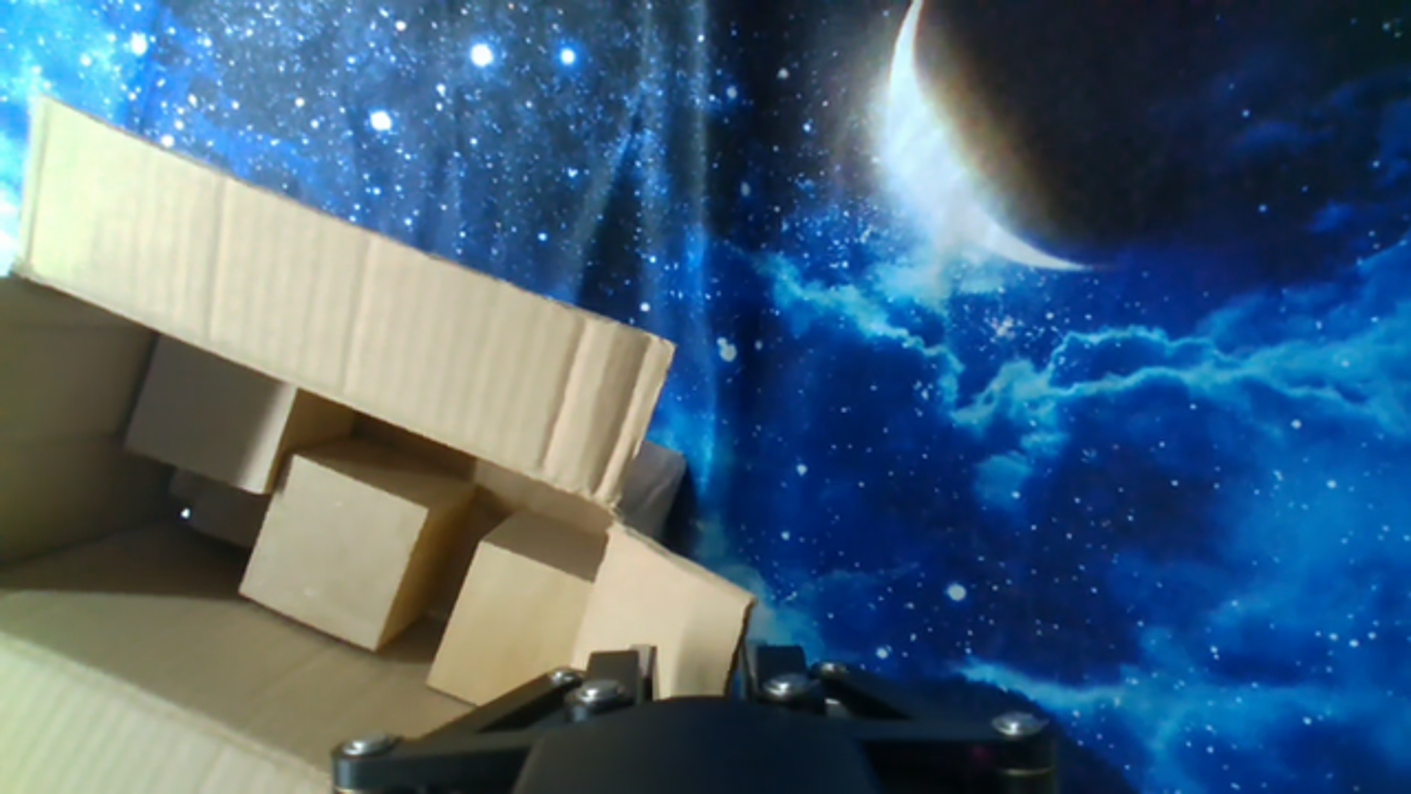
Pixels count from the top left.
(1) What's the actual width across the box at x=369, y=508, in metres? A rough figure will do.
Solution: 0.07
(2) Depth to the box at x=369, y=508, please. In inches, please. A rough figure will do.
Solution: 15
